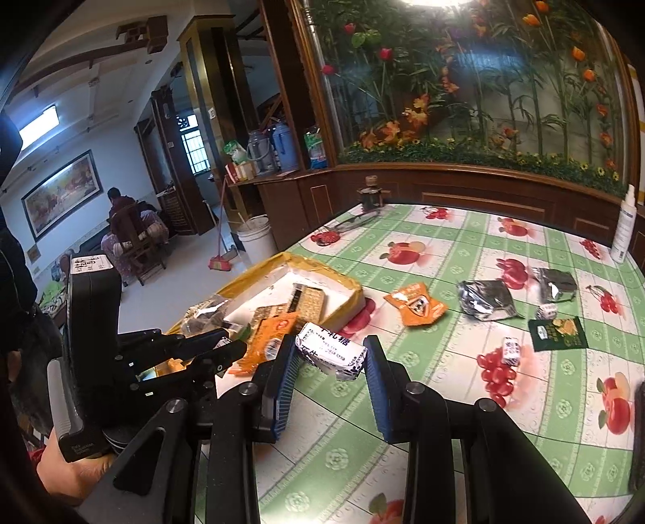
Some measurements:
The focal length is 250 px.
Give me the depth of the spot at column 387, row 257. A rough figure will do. Around 443 millimetres.
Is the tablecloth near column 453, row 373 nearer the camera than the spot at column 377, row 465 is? no
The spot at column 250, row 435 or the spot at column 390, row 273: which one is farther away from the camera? The spot at column 390, row 273, by depth.
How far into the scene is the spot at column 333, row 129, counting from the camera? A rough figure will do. I'd estimate 1321 millimetres.
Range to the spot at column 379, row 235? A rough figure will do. It's 519 millimetres away.
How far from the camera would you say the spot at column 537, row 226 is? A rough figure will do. 411 millimetres or so.
